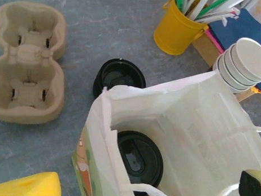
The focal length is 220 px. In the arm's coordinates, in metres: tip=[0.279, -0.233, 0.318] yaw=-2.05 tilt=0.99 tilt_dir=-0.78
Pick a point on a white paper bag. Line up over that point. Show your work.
White paper bag: pixel (204, 116)
Going straight down, the gripper lands at: (114, 192)
Gap right in the image ≈ 0.094 m
Gap up in the image ≈ 0.075 m
Image right, in the arm's axes = (cos(yaw), sin(yaw)) = (cos(-2.05), sin(-2.05)) = (-0.461, -0.887)
Image up, in the arm's axes = (-sin(yaw), cos(yaw)) = (0.887, -0.461)
Move = gap right · image right + gap up · image up = 0.094 · (-0.461, -0.887) + 0.075 · (0.887, -0.461) = (0.023, -0.118) m
New position = tip + move = (0.279, -0.233) + (0.023, -0.118) = (0.302, -0.351) m
Distance to move = √(0.023² + (-0.118)²) = 0.120 m
Lined up before the move (within 0.02 m)? 0.120 ≥ 0.02, so no
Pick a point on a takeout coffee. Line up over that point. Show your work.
Takeout coffee: pixel (139, 160)
Going straight down, the gripper lands at: (114, 192)
Gap right in the image ≈ 0.069 m
Gap up in the image ≈ 0.053 m
Image right, in the arm's axes = (cos(yaw), sin(yaw)) = (cos(-2.05), sin(-2.05)) = (-0.461, -0.887)
Image up, in the arm's axes = (-sin(yaw), cos(yaw)) = (0.887, -0.461)
Move = gap right · image right + gap up · image up = 0.069 · (-0.461, -0.887) + 0.053 · (0.887, -0.461) = (0.015, -0.086) m
New position = tip + move = (0.279, -0.233) + (0.015, -0.086) = (0.294, -0.319) m
Distance to move = √(0.015² + (-0.086)²) = 0.087 m
Lined up before the move (within 0.02 m)? 0.087 ≥ 0.02, so no
